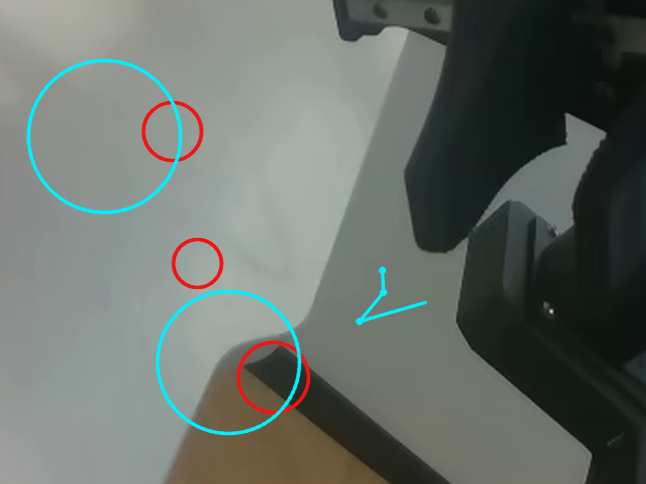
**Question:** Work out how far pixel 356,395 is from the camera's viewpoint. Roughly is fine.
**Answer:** 57 inches

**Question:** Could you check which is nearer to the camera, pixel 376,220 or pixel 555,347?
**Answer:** pixel 555,347

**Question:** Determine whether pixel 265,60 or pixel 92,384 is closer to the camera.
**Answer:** pixel 92,384

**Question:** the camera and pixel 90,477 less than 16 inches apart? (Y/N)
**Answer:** Y

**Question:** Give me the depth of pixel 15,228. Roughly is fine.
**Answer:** 13 inches

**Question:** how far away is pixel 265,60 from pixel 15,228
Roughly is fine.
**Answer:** 8 inches

